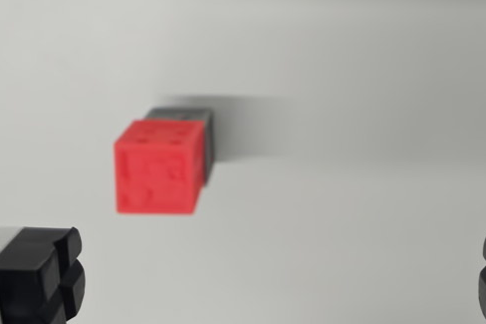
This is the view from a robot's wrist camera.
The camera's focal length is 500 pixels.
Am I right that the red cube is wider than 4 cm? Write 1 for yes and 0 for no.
1
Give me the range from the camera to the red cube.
approx. 35.4 cm
